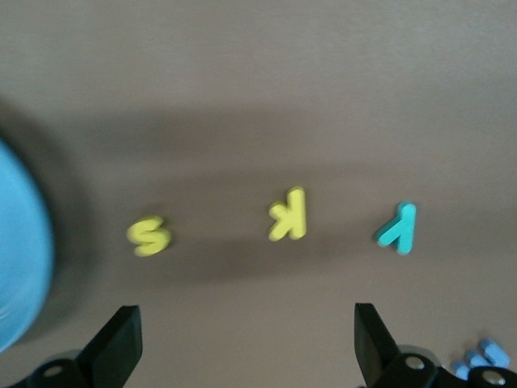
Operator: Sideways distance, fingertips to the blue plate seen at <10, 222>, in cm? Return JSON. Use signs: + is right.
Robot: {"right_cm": -16.3}
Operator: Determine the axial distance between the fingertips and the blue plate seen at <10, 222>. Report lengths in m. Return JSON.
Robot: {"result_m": 0.075}
